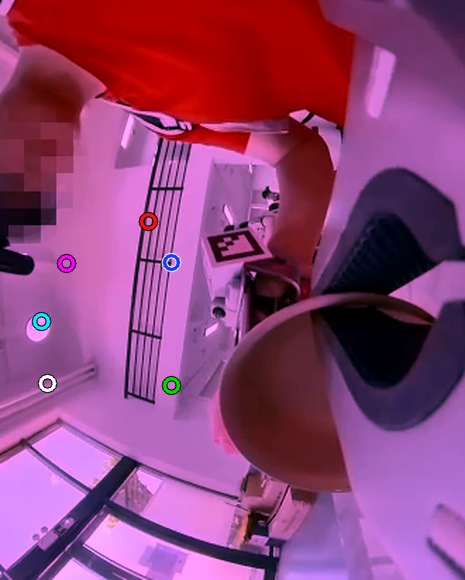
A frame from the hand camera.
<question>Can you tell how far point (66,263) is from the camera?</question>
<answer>4.17 m</answer>
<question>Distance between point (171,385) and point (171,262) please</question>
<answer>2.35 m</answer>
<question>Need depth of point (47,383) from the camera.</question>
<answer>2.91 m</answer>
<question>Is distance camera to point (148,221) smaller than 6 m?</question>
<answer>yes</answer>
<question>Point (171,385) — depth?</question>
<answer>3.73 m</answer>
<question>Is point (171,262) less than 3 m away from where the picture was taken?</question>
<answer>no</answer>
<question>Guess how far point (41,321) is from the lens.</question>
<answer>2.92 m</answer>
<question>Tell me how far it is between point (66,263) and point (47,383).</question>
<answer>2.77 m</answer>
